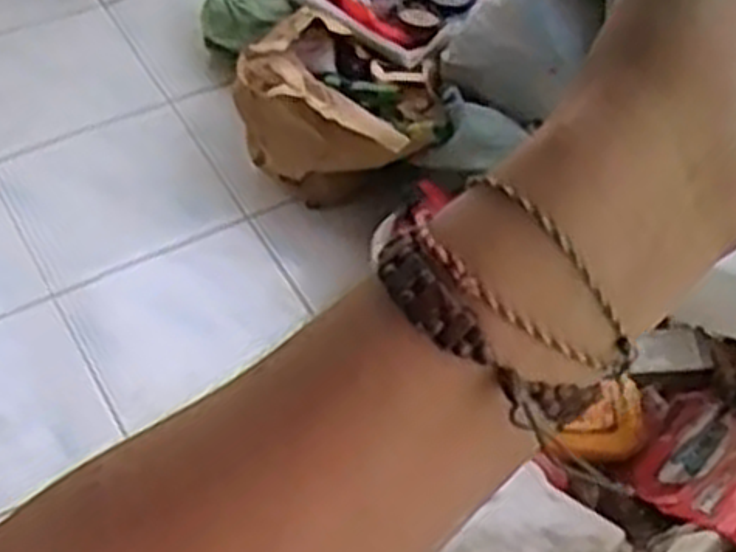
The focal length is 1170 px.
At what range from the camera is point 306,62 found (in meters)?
1.699

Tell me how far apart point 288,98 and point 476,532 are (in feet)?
3.818

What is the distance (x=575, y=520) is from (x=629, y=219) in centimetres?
36.4

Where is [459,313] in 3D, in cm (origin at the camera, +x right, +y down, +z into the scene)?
(2.1, 0.9, 27.1)

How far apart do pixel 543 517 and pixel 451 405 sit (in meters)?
0.342

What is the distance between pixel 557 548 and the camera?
22.90 inches

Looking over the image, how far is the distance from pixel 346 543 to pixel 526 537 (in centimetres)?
32.5

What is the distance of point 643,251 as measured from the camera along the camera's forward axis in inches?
10.63

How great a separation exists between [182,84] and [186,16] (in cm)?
13.5

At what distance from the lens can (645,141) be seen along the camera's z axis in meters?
0.267

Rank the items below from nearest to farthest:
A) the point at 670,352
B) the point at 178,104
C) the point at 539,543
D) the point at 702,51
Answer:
the point at 702,51, the point at 539,543, the point at 670,352, the point at 178,104

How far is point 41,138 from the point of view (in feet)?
6.211

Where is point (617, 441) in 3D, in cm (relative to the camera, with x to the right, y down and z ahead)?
(14.7, 9.8, 67.9)

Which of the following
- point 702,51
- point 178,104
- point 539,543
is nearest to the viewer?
point 702,51

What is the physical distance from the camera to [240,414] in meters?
0.296

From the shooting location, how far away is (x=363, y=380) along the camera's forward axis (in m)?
0.282

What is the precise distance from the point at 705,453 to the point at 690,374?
0.062 meters

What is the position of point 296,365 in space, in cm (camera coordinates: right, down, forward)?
(-1.7, 2.2, 29.3)

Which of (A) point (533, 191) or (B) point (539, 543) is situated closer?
(A) point (533, 191)

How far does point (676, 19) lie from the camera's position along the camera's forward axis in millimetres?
267

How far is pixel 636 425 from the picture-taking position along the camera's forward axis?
683mm

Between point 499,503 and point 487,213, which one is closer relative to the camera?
point 487,213
